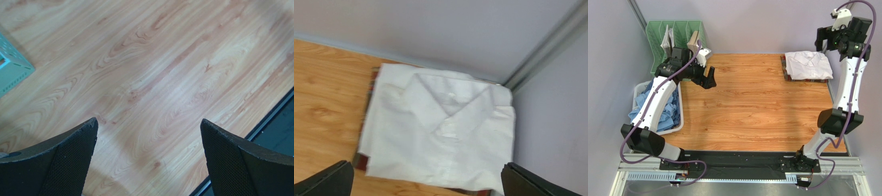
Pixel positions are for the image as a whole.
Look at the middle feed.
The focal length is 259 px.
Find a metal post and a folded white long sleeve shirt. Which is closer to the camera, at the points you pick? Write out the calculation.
Metal post: pixel (560, 36), depth ≈ 42.1 cm
Folded white long sleeve shirt: pixel (439, 132), depth ≈ 50.3 cm
Comparison: 42.1 < 50.3
Closer: metal post
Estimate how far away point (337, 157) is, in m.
0.505
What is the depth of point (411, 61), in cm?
57.9
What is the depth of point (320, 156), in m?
0.500
